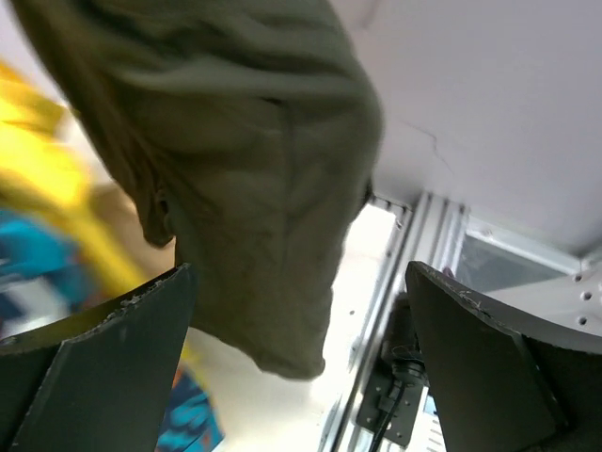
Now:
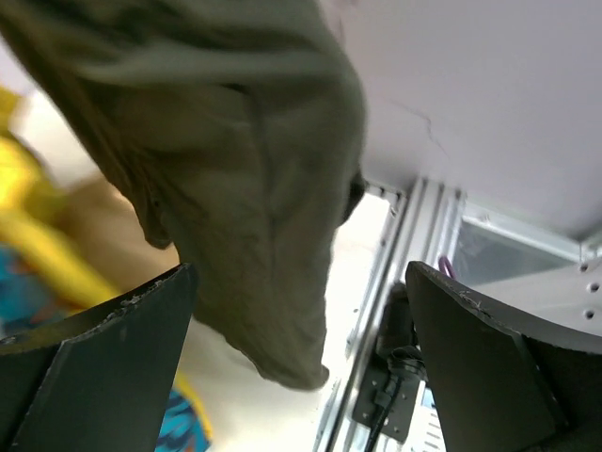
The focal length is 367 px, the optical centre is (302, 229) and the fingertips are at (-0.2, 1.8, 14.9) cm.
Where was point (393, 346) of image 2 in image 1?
[398, 350]
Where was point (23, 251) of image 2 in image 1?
[81, 245]
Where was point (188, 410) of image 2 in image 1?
[205, 401]
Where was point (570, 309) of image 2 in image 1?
[564, 315]
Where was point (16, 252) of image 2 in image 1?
[76, 246]
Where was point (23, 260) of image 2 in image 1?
[81, 252]
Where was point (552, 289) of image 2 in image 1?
[548, 297]
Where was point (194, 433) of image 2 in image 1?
[209, 425]
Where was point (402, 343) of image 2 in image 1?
[406, 346]
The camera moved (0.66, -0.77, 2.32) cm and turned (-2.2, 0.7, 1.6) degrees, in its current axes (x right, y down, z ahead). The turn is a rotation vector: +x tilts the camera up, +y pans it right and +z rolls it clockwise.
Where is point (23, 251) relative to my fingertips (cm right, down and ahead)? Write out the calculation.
Match in image 1: (81, 245)
Lens distortion: small
Corrected for the turn = (81, 245) rotated by (2.2, -0.7, -1.6) degrees = (75, 237)
Disparity in x = 75 − 23 = 52 px
Pixels from centre = 75 − 302 = -227 px
Depth = (focal length × move right − pixels from centre × move ahead) ÷ disparity = (367 × 0.66 − (-227) × 2.32) ÷ 52 = (242.22 − (-526.64)) ÷ 52 = 768.86 ÷ 52 = 14.8 cm
Right of the camera = (x − centre x) × depth ÷ focal length = (23 − 302) × 14.8 ÷ 367 = -11.3 cm
Down from the camera = (y − centre y) × depth ÷ focal length = (251 − 229) × 14.8 ÷ 367 = 0.9 cm
From the fingertips = (right, down, depth) − fingertips = (-11.3, 0.9, 14.8) − (-0.2, 1.8, 14.9) = (-11.1, -0.9, -0.1) cm
Between the fingers? no
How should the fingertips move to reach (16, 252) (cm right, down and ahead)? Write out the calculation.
Match in image 1: (76, 246)
Lens distortion: small
Corrected for the turn = (76, 246) rotated by (2.2, -0.7, -1.6) degrees = (70, 238)
Disparity in x = 70 − 16 = 54 px
Pixels from centre = 70 − 302 = -232 px
Depth = (focal length × move right − pixels from centre × move ahead) ÷ disparity = (367 × 0.66 − (-232) × 2.32) ÷ 54 = (242.22 − (-538.24)) ÷ 54 = 780.46 ÷ 54 = 14.5 cm
Right of the camera ≈ -11.5 cm
Down from the camera ≈ 0.9 cm
From the fingertips = (right, down, depth) − fingertips = (-11.5, 0.9, 14.5) − (-0.2, 1.8, 14.9) = (-11.3, -0.9, -0.4) cm
Between the fingers? no
